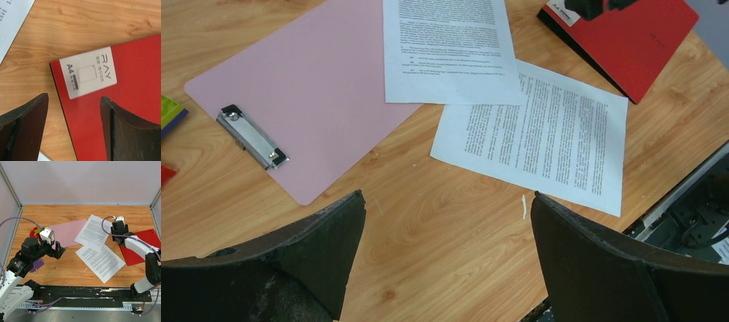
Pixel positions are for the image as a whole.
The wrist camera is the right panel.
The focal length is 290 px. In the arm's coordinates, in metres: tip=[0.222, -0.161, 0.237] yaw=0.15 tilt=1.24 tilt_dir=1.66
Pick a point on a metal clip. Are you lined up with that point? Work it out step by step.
Metal clip: pixel (251, 136)
Where the gripper would land if lowered straight down: (414, 237)
Gap right in the picture ≈ -0.205 m
Gap up in the picture ≈ 0.115 m
Picture right, in the arm's axes = (cos(yaw), sin(yaw)) = (cos(0.15), sin(0.15)) = (0.989, 0.149)
Picture up, in the arm's axes = (-sin(yaw), cos(yaw)) = (-0.149, 0.989)
Move = gap right × picture right + gap up × picture up = -0.205 × (0.989, 0.149) + 0.115 × (-0.149, 0.989) = (-0.220, 0.083) m
Target = tip + move = (0.222, -0.161) + (-0.220, 0.083) = (0.002, -0.078) m
Length of the move = √((-0.220)² + 0.083²) = 0.235 m
Lined up (within 0.02 m)? 0.235 ≥ 0.02, so no
